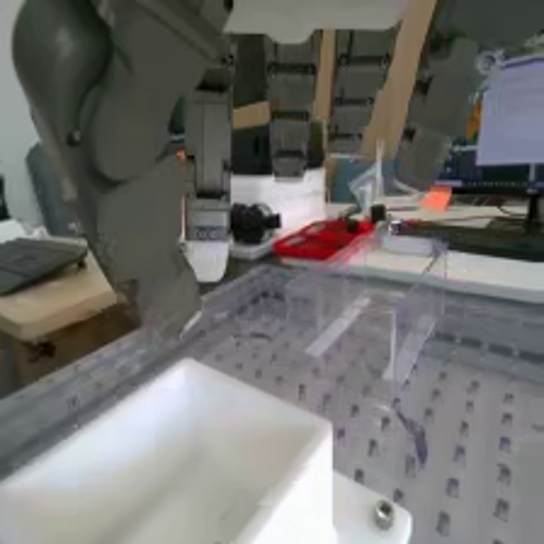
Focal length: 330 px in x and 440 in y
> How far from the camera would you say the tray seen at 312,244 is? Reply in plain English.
I'd say 91.0cm.
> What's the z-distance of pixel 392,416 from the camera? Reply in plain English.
Pixel 392,416 sits about 25.6cm away.
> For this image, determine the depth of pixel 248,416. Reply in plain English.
Around 17.6cm.
